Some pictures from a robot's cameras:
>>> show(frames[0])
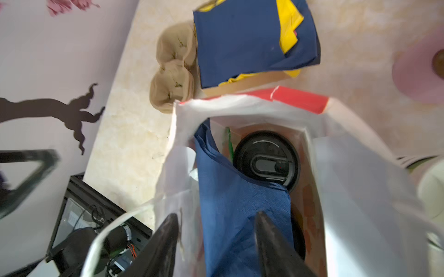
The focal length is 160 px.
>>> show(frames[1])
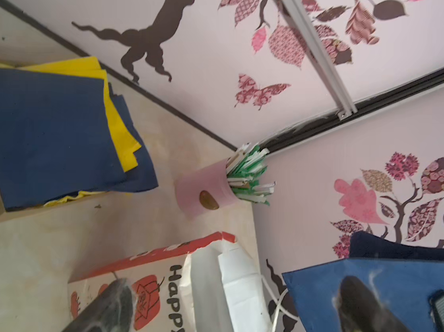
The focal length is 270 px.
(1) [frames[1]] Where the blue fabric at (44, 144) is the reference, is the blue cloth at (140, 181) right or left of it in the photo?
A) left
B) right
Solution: B
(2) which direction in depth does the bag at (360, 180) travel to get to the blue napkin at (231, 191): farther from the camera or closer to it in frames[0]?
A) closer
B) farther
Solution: B
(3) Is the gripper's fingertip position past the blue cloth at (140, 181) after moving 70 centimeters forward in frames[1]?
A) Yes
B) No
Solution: A
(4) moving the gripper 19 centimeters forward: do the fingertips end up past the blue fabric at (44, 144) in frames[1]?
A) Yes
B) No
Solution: B
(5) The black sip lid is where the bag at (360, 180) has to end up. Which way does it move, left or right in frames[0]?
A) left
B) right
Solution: A
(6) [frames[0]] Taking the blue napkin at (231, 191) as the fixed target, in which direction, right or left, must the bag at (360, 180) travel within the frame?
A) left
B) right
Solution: A
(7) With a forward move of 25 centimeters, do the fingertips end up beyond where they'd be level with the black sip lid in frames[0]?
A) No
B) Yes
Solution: B
